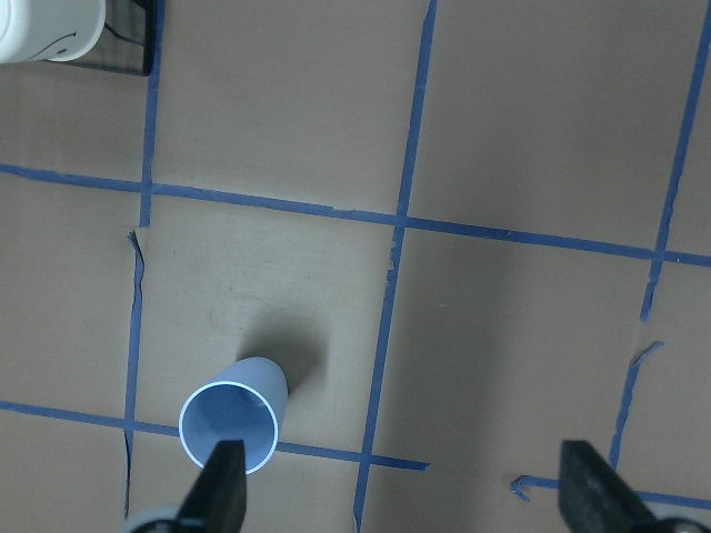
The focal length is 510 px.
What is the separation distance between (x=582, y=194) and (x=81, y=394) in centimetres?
52.6

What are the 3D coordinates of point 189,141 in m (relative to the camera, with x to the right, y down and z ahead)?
(-0.159, -0.116, 0.479)

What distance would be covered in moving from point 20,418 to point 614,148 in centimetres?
63.8

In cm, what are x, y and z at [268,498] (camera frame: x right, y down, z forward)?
(-9.4, 23.8, 52.6)

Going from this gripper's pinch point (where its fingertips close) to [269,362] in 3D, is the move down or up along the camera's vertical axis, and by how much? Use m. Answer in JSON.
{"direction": "down", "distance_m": 0.035}

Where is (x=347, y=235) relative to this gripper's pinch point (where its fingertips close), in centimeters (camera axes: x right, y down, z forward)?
(-2.4, -8.7, 32.5)

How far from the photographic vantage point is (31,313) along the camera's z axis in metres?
0.508

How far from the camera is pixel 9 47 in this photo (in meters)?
0.327

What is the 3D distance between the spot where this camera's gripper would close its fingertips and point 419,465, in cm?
38.5

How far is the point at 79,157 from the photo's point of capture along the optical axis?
48.4 cm

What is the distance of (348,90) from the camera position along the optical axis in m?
0.467

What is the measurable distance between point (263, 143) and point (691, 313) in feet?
1.416

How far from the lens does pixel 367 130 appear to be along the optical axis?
1.548 feet

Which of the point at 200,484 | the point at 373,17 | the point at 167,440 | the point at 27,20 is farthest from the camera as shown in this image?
the point at 167,440

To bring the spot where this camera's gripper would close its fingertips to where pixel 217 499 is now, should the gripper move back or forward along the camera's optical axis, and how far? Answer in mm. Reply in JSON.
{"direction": "back", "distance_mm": 43}

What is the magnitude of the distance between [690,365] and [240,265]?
1.447ft

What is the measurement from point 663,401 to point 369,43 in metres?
0.438

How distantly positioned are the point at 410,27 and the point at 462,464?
1.375 ft

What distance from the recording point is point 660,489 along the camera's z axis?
508 mm

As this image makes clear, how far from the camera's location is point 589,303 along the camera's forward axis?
0.486m

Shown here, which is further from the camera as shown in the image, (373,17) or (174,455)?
(174,455)

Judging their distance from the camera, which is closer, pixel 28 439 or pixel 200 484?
pixel 200 484

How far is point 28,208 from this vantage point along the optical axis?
1.617ft

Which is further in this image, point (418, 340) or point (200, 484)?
point (418, 340)

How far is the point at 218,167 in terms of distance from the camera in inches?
18.94

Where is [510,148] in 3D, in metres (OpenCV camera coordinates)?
(0.137, -0.107, 0.469)

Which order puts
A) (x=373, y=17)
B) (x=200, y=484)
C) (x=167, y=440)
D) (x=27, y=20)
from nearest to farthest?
1. (x=200, y=484)
2. (x=27, y=20)
3. (x=373, y=17)
4. (x=167, y=440)
